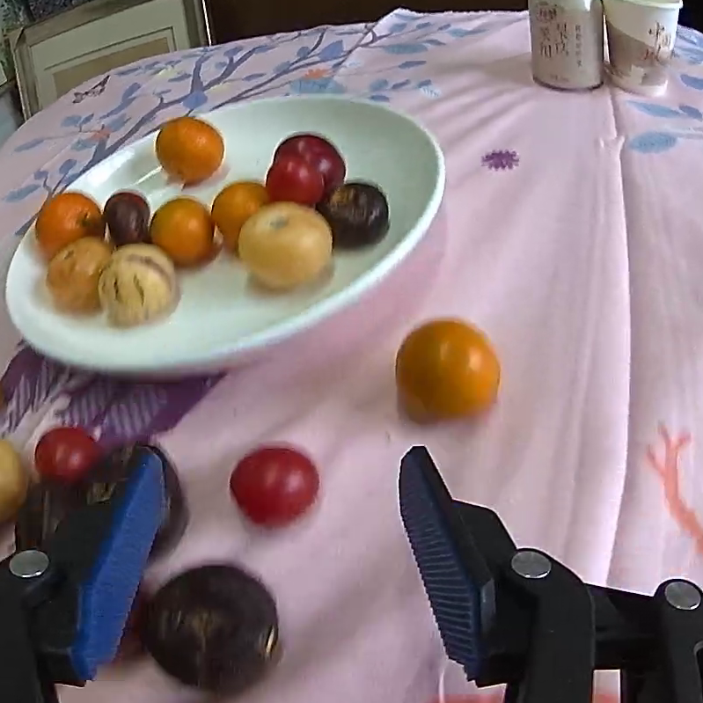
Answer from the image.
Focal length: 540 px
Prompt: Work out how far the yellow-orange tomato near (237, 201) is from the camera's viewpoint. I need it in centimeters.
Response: 27.4

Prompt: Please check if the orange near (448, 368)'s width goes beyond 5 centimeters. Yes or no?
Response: no

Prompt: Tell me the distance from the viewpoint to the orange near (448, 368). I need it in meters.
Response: 0.180

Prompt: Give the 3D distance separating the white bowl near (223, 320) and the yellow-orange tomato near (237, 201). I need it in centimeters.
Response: 6.4

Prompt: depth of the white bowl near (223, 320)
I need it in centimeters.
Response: 25.8

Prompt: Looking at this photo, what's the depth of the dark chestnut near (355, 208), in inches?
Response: 10.3

